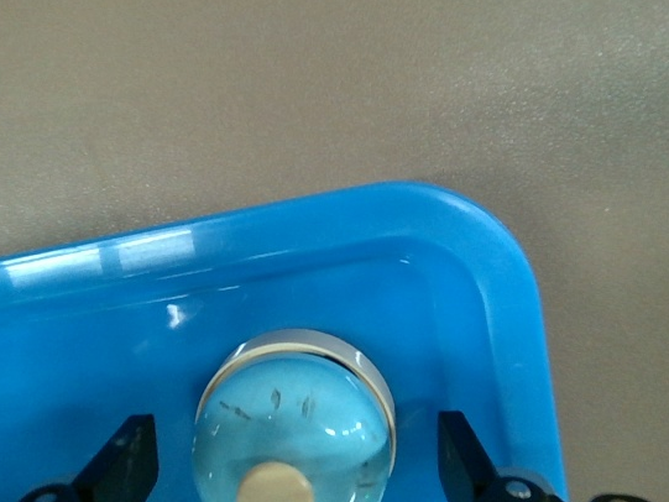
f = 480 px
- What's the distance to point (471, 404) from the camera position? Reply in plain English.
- About 14.4 centimeters from the camera.
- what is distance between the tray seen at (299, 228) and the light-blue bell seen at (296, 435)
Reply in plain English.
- Around 5.4 centimeters.
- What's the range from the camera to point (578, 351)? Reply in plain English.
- Estimated at 15.3 centimeters.
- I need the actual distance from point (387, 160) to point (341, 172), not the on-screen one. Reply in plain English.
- Close to 1.5 centimeters.
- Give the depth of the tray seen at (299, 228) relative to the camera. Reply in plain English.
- Maybe 12.2 centimeters.
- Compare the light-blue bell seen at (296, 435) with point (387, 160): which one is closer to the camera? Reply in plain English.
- The light-blue bell seen at (296, 435), I think.
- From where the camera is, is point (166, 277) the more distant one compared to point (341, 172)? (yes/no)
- no
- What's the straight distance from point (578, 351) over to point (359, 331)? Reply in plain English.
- My estimate is 7.0 centimeters.
